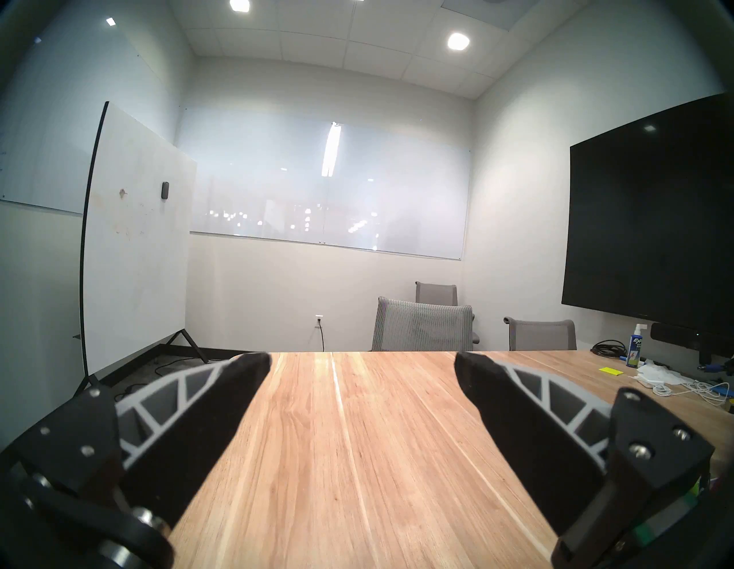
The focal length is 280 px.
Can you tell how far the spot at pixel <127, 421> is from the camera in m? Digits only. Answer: 0.05
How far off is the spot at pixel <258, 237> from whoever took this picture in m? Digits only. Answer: 2.63
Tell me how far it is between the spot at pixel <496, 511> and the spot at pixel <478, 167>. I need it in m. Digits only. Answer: 3.07
